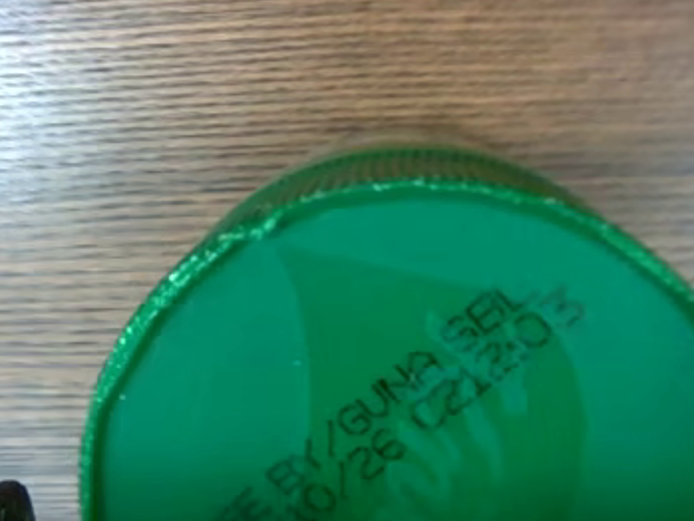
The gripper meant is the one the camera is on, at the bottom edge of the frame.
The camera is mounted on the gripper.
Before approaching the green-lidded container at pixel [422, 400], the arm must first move 0.008 meters right and 0.034 meters up.
